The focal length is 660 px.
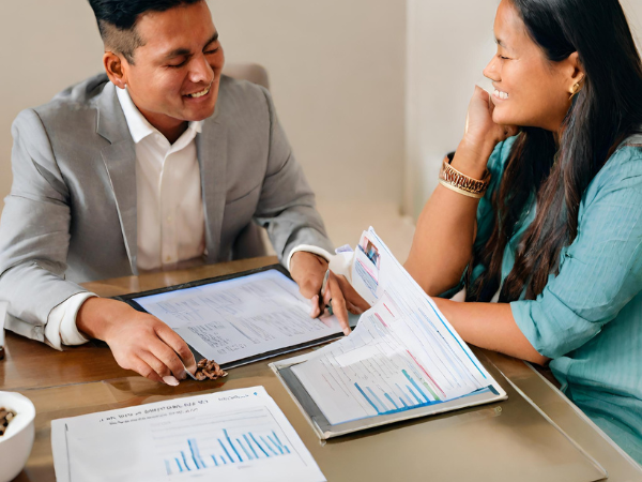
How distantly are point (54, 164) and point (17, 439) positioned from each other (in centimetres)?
77

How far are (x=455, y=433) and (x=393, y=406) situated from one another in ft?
0.30

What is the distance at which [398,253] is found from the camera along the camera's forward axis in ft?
10.5

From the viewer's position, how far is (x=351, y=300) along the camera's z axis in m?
1.18

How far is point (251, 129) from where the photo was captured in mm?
1582

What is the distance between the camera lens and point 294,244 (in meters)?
1.45

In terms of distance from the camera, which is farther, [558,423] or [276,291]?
[276,291]

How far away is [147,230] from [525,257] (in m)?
0.84

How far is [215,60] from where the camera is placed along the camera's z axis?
140 cm

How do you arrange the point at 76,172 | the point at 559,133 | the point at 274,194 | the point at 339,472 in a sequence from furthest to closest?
1. the point at 274,194
2. the point at 76,172
3. the point at 559,133
4. the point at 339,472

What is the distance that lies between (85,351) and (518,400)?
673mm

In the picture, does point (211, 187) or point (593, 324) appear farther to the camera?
point (211, 187)

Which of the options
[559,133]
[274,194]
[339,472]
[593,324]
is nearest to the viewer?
[339,472]

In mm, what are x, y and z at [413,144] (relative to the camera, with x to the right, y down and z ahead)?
(472, -494, 3389)

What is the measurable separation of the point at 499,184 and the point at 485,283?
194 mm

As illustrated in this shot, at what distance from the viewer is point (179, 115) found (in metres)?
1.40

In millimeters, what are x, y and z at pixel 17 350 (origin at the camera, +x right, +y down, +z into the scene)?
(-495, 179, 1084)

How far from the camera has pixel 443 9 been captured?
2.98 meters

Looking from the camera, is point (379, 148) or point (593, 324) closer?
point (593, 324)

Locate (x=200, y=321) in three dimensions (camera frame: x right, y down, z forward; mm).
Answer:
(-207, 139, 1144)

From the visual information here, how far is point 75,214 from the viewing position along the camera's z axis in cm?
142

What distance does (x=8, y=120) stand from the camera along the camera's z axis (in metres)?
2.77

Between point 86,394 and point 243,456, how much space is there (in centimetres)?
28
